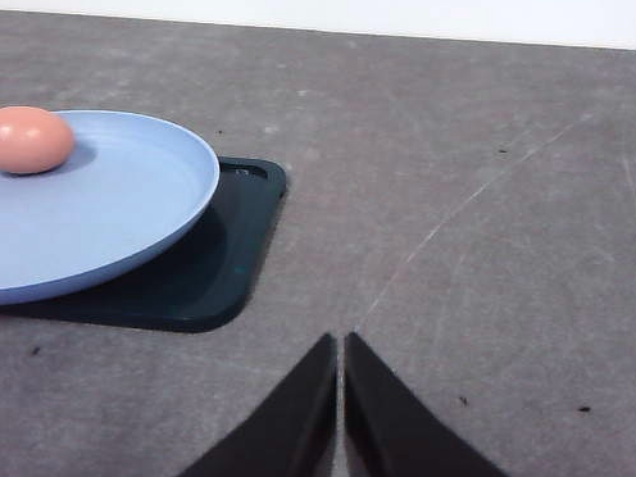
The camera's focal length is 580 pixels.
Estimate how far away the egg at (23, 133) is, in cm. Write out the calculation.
Physical size ~ 4.2 cm
Opposite edges: (23, 107), (23, 173)
Size in the image = 173 - 107 = 66 px
Distance from the camera = focal length * physical size / size in the image = 580 * 4.2 / 66 = 36.9 cm
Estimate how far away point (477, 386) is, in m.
0.264
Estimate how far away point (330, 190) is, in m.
0.400
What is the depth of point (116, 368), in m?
0.264
